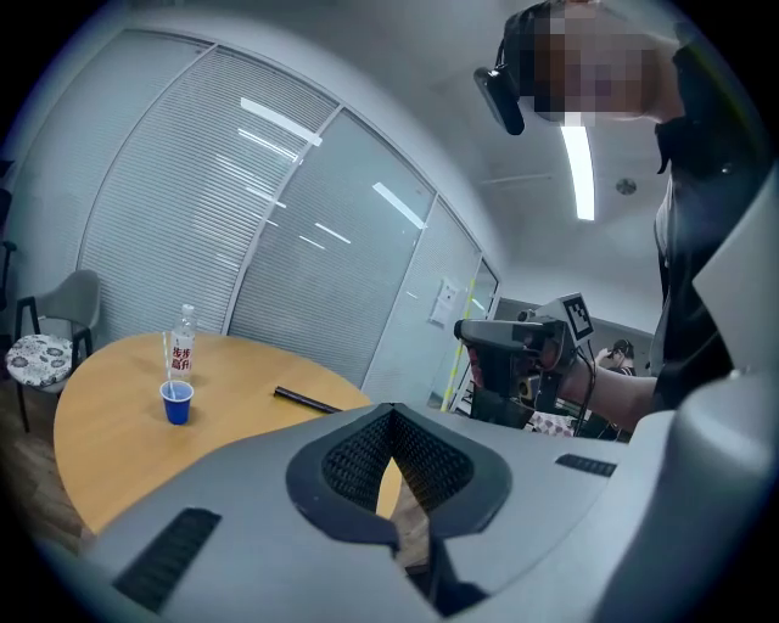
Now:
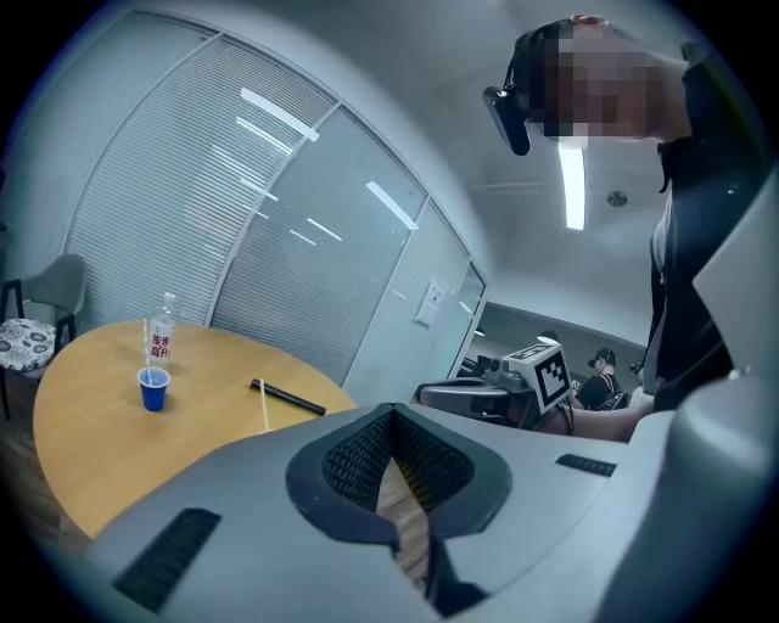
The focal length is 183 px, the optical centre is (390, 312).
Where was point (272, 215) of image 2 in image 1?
[281, 222]
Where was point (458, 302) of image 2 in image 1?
[471, 300]
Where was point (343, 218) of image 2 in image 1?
[354, 221]
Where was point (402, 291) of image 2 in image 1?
[415, 291]
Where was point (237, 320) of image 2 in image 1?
[255, 328]
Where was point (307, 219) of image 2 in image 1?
[316, 224]
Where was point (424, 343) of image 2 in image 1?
[439, 343]
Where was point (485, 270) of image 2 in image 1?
[497, 266]
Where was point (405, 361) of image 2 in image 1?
[421, 362]
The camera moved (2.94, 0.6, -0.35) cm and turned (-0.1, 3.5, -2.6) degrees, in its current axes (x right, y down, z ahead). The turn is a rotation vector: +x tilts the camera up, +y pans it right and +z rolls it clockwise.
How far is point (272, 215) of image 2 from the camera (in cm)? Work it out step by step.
In image 1: (281, 222)
Lens distortion: too large to triangulate
Depth by eye ≈ 87.6 cm
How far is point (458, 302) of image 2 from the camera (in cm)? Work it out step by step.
In image 1: (471, 300)
Lens distortion: small
Corrected for the turn = (471, 300) rotated by (0.1, -3.5, 2.6) degrees = (458, 303)
Shift in y = 303 − 302 = 1 px, too small to triangulate
Depth by eye ≈ 239.8 cm
